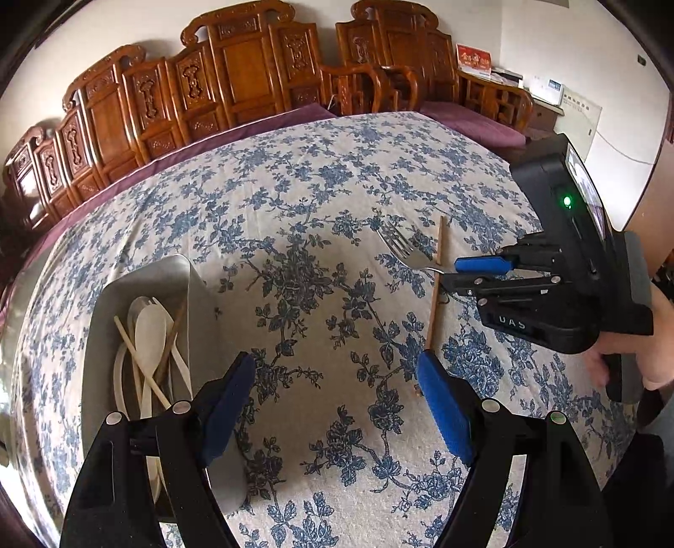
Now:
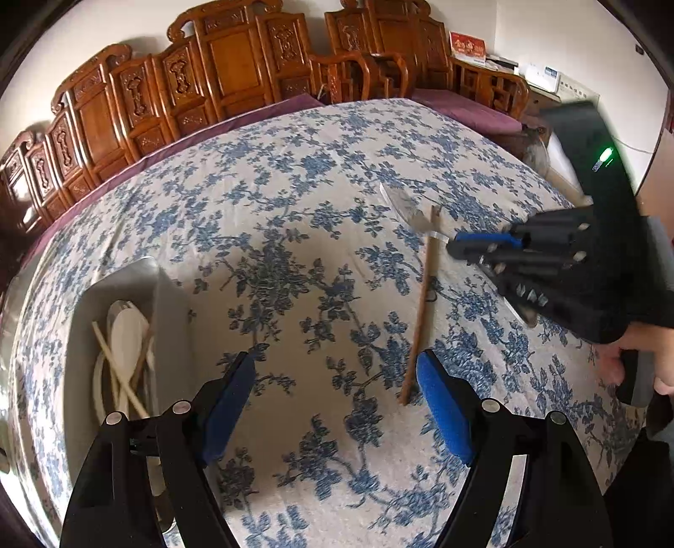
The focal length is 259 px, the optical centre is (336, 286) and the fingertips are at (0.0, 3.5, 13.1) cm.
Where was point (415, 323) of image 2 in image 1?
[430, 323]
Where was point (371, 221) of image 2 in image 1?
[388, 229]
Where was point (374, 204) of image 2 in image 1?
[390, 214]
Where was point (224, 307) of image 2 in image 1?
[251, 305]
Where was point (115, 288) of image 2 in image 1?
[139, 284]
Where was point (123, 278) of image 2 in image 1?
[148, 275]
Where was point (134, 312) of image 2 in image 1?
[159, 308]
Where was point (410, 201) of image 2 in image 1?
[423, 212]
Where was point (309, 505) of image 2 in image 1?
[334, 491]
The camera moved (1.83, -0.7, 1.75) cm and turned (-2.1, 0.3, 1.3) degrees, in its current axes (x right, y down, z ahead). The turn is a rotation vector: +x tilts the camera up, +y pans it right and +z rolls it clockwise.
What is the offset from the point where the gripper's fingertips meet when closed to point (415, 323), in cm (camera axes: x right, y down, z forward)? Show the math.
In image 1: (430, 323)
Lens distortion: too large to triangulate
Depth ≈ 18.9 cm
Right of the camera ≈ 6.0 cm
Down from the camera ≈ 2.8 cm
From the fingertips = (right, down, depth) - fingertips = (6.0, 2.8, 18.9) - (0.0, 3.5, 13.1) = (6.0, -0.7, 5.8) cm
Between the fingers? no
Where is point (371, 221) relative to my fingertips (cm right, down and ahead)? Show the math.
In image 1: (388, 229)
Lens distortion: small
With the camera's turn undone = (388, 229) rotated by (2.1, -0.3, -1.3) degrees = (386, 218)
Shift in x = 386 - 371 = 15 px
Pixels from centre = 386 - 336 = 50 px
Depth = (focal length * move right - pixels from centre * move ahead) / shift = (259 * 1.83 - 50 * 1.75) / 15 = (473.97 - 87.5) / 15 = 386.47 / 15 = 25.8 cm
Right of the camera ≈ 3.6 cm
Down from the camera ≈ -6.7 cm
From the fingertips = (right, down, depth) - fingertips = (3.6, -6.7, 25.8) - (0.0, 3.5, 13.1) = (3.6, -10.2, 12.7) cm
Between the fingers? no
